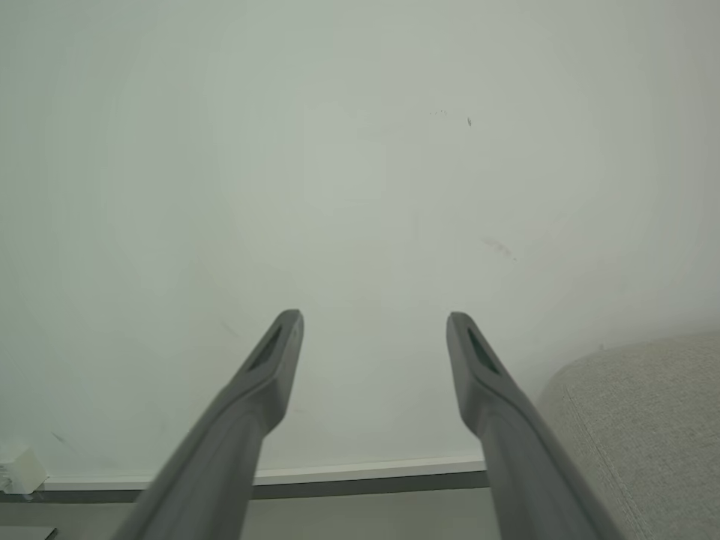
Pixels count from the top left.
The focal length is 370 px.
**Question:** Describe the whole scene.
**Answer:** Two grey gripper fingers reach up from the bottom of the view in front of a plain, pale wall with a few scuff marks. A rounded piece covered in grey fabric is at the lower right, and a small white object is at the lower left. A pale strip with a dark band beneath it runs along the bottom of the wall.

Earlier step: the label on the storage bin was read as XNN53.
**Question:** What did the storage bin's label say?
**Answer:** XNN53

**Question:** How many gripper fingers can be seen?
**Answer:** Two gripper fingers

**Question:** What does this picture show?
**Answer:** It shows an open grey gripper in front of a mostly bare, pale wall, with a rounded grey fabric-covered object at the lower right.

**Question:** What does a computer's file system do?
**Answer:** It organizes how files are stored and found on a storage device.

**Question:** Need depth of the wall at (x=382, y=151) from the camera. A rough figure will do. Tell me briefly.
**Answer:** Close to 47 centimeters.

